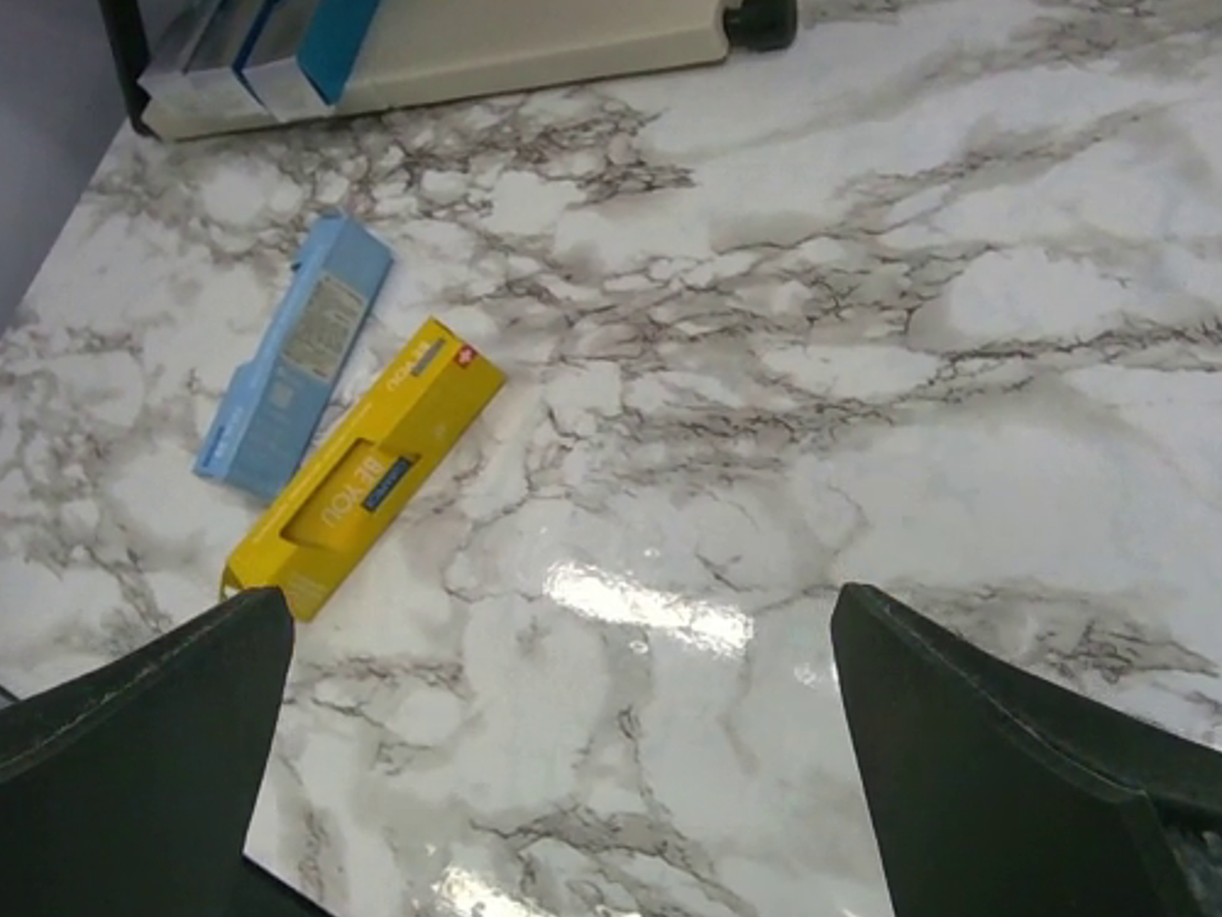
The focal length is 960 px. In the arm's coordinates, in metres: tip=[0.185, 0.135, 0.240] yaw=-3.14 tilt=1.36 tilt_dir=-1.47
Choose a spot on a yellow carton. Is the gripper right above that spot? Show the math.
Yellow carton: at (321, 526)
Going straight down, the gripper lands at: (872, 803)
Offset right in the picture ~ -0.241 m
Offset up in the picture ~ 0.144 m
Picture right, in the arm's axes = (cos(yaw), sin(yaw)) = (cos(-3.14), sin(-3.14)) = (-1.000, -0.002)
Picture up, in the arm's axes = (-sin(yaw), cos(yaw)) = (0.002, -1.000)
Move = offset right * picture right + offset up * picture up = -0.241 * (-1.000, -0.002) + 0.144 * (0.002, -1.000) = (0.241, -0.144) m
Goal = tip + move = (0.185, 0.135) + (0.241, -0.144) = (0.426, -0.009) m
Distance to move = sqrt(0.241**2 + (-0.144)**2) = 0.281 m
Lined up (within 0.02 m)? 0.281 >= 0.02, so no
